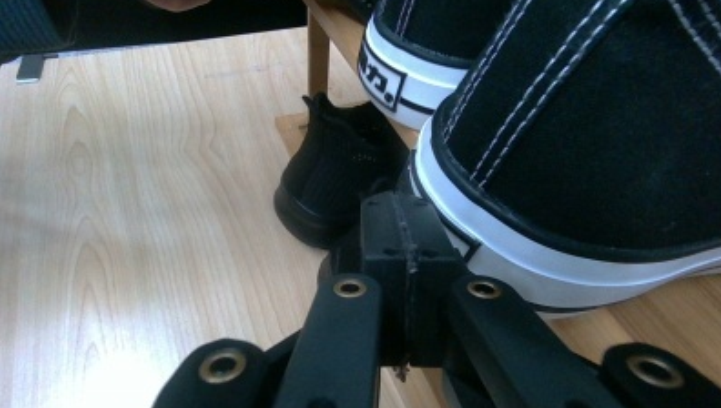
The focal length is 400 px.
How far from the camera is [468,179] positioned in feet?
0.417

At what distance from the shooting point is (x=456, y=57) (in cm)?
14.1

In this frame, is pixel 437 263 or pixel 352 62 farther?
pixel 352 62

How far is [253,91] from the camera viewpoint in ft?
1.519

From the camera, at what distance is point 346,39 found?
20.3 centimetres

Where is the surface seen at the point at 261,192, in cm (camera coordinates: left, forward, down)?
(9.5, 37.6, -1.1)

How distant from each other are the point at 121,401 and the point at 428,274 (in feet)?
0.896

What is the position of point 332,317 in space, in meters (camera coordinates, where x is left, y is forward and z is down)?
(0.005, 0.066, 0.019)

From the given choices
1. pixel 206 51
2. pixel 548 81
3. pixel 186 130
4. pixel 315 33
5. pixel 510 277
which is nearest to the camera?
pixel 548 81

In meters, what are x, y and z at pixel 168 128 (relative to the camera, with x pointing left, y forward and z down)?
(0.201, 0.411, -0.079)

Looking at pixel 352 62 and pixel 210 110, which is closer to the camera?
pixel 352 62

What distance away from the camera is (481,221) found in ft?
0.415

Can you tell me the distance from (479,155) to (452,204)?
1.8cm

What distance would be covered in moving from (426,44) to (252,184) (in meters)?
0.273

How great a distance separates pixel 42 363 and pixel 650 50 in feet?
1.189

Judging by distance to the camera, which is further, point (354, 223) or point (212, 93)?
point (212, 93)

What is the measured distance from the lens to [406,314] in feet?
0.270

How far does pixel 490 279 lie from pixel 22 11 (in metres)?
0.276

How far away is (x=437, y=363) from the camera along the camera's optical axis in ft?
0.274

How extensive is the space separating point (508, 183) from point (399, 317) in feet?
0.198

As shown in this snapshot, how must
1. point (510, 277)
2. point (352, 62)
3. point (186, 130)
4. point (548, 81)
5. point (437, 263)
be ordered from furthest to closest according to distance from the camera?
point (186, 130) > point (352, 62) > point (510, 277) > point (548, 81) > point (437, 263)

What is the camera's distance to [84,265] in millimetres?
310

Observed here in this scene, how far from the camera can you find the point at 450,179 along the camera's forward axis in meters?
0.127
